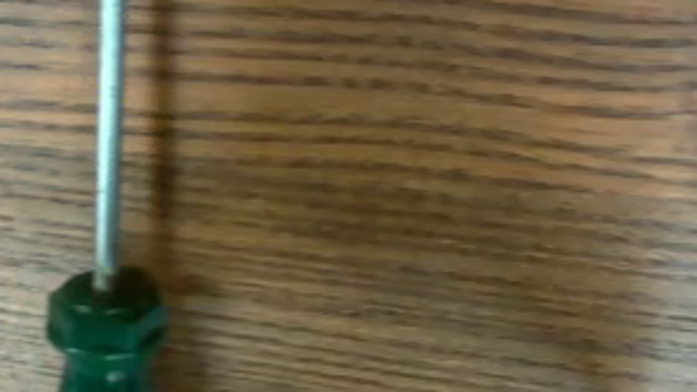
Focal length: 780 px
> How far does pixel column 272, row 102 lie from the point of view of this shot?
Depth: 10.1cm.
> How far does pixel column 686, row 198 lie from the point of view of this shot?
Depth: 10.1cm.
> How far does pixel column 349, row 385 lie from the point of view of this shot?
Depth: 11.5cm.
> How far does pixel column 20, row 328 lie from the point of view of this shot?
Depth: 11.7cm.
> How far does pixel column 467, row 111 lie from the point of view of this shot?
Depth: 10.0cm.
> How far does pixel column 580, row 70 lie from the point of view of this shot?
Depth: 9.7cm.
